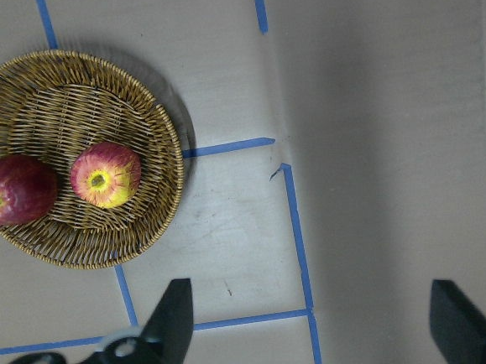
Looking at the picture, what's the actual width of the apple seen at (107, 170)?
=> ~3 in
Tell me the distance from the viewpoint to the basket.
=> ~17 in
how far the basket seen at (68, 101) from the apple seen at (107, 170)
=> ~4 in
